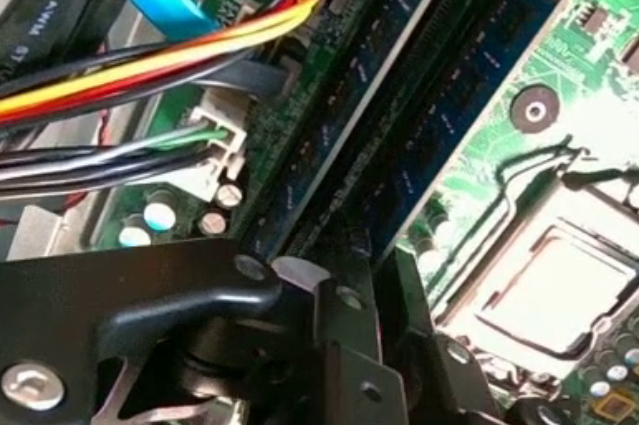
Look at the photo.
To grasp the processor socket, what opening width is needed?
about 2.2 inches
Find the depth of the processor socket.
about 7.0 inches
